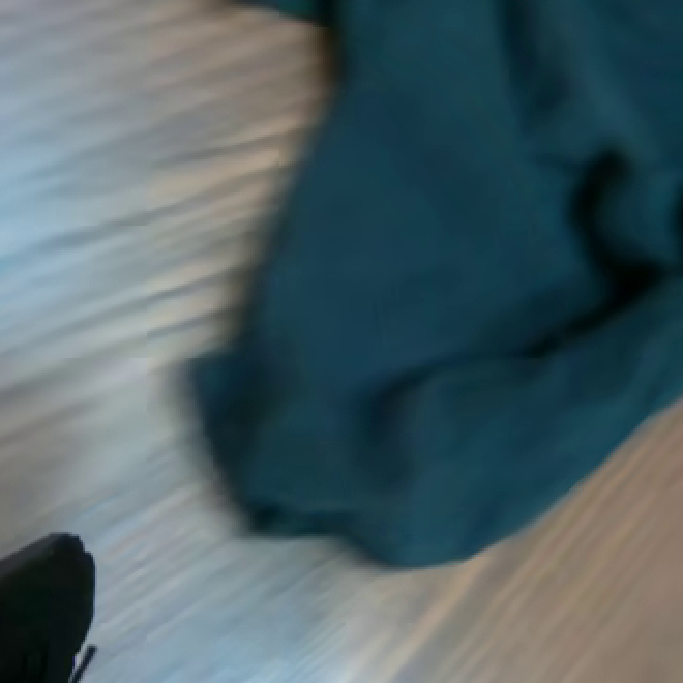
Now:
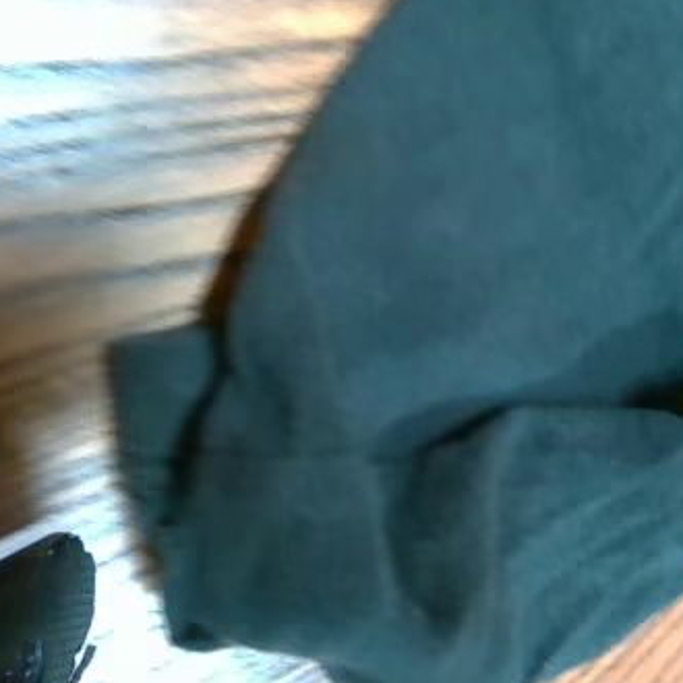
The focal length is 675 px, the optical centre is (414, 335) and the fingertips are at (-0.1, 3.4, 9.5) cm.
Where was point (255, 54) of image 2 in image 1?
[225, 189]
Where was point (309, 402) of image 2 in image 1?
[295, 388]
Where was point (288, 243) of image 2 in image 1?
[271, 293]
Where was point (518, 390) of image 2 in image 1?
[435, 359]
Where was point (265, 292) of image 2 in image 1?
[265, 324]
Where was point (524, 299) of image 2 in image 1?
[427, 299]
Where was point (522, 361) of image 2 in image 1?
[438, 340]
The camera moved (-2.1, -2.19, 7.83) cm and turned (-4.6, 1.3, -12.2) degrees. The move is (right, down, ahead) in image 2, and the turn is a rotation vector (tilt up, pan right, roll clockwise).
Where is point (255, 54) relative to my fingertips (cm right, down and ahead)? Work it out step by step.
Match in image 1: (225, 189)
Lens distortion: small
Without the rotation = (225, 189) rotated by (4.6, -1.3, 12.2) degrees = (246, 91)
Disparity in y = 91 - 54 = 37 px
Pixels from centre = 91 - 335 = -244 px
Depth = (focal length × move down - pixels from centre × move ahead) / disparity = (675 × (-2.19) - (-244) × 7.83) / 37 = (-1478.25 - (-1910.52)) / 37 = 432.27 / 37 = 11.7 cm
Right of the camera = (x - centre x) × depth / focal length = (255 - 414) × 11.7 / 675 = -2.8 cm
Down from the camera = (y - centre y) × depth / focal length = (54 - 335) × 11.7 / 675 = -4.9 cm
Offset = (right, down, depth) - fingertips = (-2.8, -4.9, 11.7) - (-0.1, 3.4, 9.5) = (-2.7, -8.3, 2.2) cm
Is that point where the fingertips would close? no
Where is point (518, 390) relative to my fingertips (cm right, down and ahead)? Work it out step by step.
Match in image 1: (435, 359)
Lens distortion: small
Without the rotation = (435, 359) rotated by (4.6, -1.3, 12.2) degrees = (420, 307)
Disparity in x = 420 - 518 = -98 px
Pixels from centre = 420 - 414 = 6 px
Depth = (focal length × move right - pixels from centre × move ahead) / disparity = (675 × (-2.1) - 6 × 7.83) / (-98) = (-1417.5 - 46.98) / (-98) = -1464.48 / (-98) = 14.9 cm
Right of the camera = (x - centre x) × depth / focal length = (518 - 414) × 14.9 / 675 = 2.3 cm
Down from the camera = (y - centre y) × depth / focal length = (390 - 335) × 14.9 / 675 = 1.2 cm
Offset = (right, down, depth) - fingertips = (2.3, 1.2, 14.9) - (-0.1, 3.4, 9.5) = (2.4, -2.2, 5.4) cm
Is that point where the fingertips would close? no
